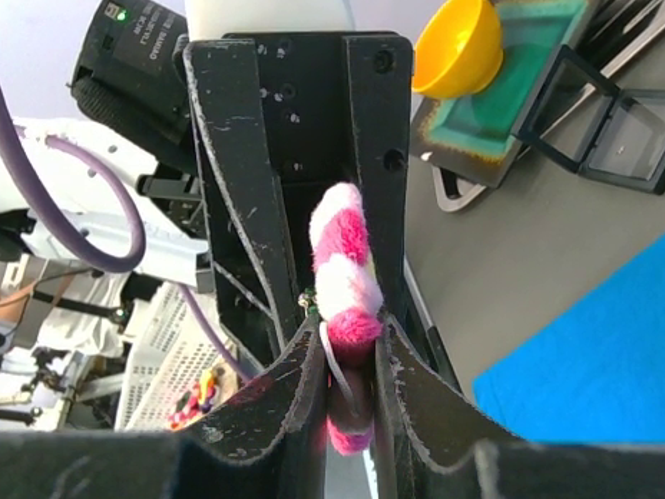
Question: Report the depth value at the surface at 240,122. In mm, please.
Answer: 174

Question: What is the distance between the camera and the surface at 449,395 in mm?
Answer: 92

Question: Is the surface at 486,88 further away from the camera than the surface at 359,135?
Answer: yes

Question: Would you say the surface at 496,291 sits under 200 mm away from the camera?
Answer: no

